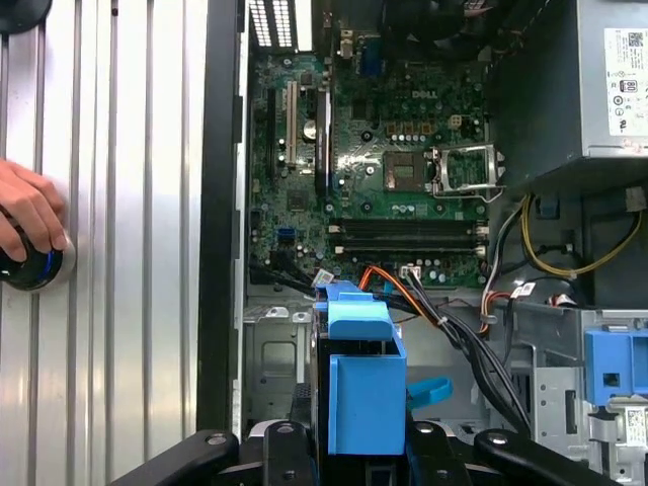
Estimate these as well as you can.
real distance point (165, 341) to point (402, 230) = 27 centimetres
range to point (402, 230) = 41 centimetres
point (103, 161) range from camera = 43 centimetres
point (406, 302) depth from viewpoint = 36 centimetres
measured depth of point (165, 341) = 42 centimetres
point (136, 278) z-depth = 43 centimetres
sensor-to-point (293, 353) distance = 42 centimetres
